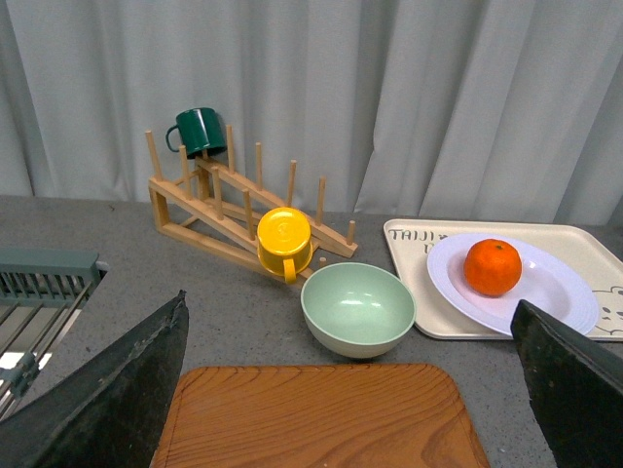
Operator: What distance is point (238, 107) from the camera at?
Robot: Looking through the camera, point (238, 107) is about 0.643 metres away.
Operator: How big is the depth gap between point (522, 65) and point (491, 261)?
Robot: The additional distance from the camera to point (522, 65), beyond point (491, 261), is 0.086 metres.
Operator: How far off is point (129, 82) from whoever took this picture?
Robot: Seen from the camera, point (129, 82) lies at a depth of 0.618 metres.
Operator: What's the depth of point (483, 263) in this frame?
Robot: The camera is separated from point (483, 263) by 0.529 metres.
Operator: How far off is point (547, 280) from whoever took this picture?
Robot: Along the camera's viewing axis, point (547, 280) is 0.592 metres out.
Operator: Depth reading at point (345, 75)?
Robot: The estimated depth of point (345, 75) from the camera is 0.604 metres.
